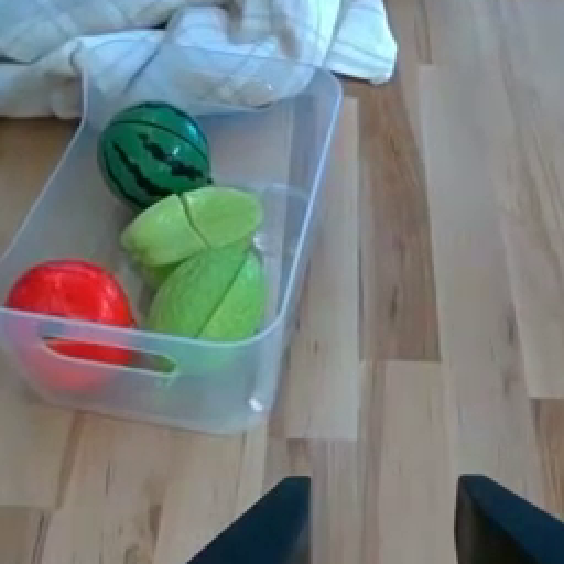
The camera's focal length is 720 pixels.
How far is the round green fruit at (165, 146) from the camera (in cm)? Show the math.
Physical size ≈ 5.9 cm
Edge pixels: (101, 170), (203, 133)
Size in the image = √((203 - 101)² + (170 - 133)²) = 109 px
Depth = focal length · physical size / size in the image = 720 · 5.9 / 109 = 39.0 cm
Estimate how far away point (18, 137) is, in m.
0.456
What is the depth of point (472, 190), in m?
0.453
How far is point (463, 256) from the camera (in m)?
0.418
